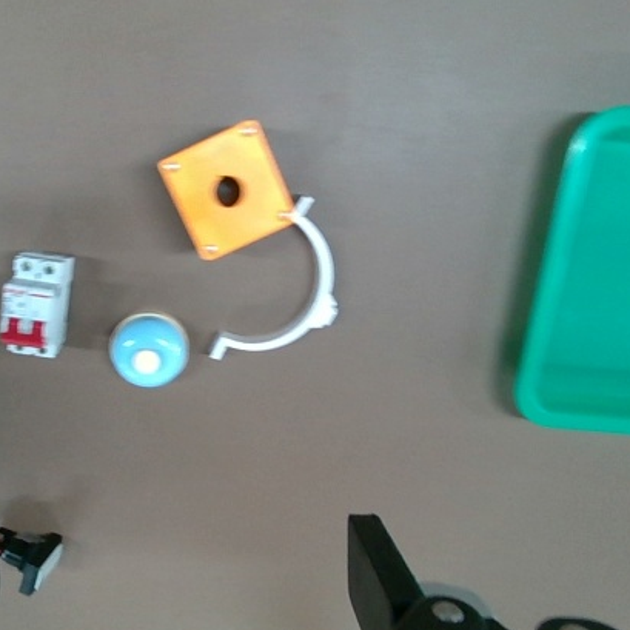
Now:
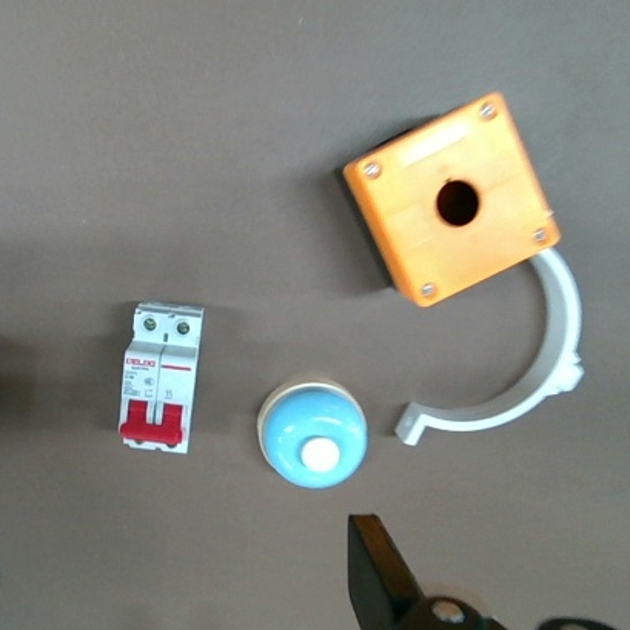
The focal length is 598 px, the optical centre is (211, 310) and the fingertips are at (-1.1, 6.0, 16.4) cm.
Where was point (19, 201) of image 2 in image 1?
out of view
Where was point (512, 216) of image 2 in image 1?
[263, 201]
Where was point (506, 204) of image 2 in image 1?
[259, 193]
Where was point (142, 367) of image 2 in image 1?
[16, 295]
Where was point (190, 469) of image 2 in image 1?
[62, 373]
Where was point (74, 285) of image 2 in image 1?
out of view
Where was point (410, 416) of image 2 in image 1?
[216, 339]
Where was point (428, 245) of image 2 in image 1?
[210, 219]
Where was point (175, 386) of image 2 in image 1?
[40, 309]
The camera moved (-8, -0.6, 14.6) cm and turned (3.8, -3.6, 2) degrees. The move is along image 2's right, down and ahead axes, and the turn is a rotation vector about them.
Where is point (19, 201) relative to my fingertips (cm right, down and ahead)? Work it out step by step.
Same point in image 1: out of view, so can't triangulate
Estimated depth ≈ 34.7 cm
Right of the camera = (x - centre x) × depth / focal length = (19 - 211) × 34.7 / 598 = -11.1 cm
Down from the camera = (y - centre y) × depth / focal length = (201 - 310) × 34.7 / 598 = -6.3 cm
Offset = (right, down, depth) - fingertips = (-11.1, -6.3, 34.7) - (-1.1, 6.0, 16.4) = (-10.0, -12.3, 18.3) cm
Would the fingertips close on that exact spot? no
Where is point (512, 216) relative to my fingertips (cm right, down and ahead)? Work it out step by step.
Same point in image 1: (263, 201)
Lens distortion: small
Corrected for the turn = (263, 201) rotated by (-3.8, 3.6, -2) degrees = (297, 239)
Shift in x = 297 - 512 = -215 px
Pixels from centre = 297 - 211 = 86 px
Depth = (focal length × move right - pixels from centre × move ahead) / shift = (598 × (-8) - 86 × 14.6) / (-215) = (-4784 - 1255.6) / (-215) = -6039.6 / (-215) = 28.1 cm
Right of the camera ≈ 14.3 cm
Down from the camera ≈ -4.5 cm
Offset = (right, down, depth) - fingertips = (14.3, -4.5, 28.1) - (-1.1, 6.0, 16.4) = (15.4, -10.5, 11.7) cm
Would the fingertips close on that exact spot? no
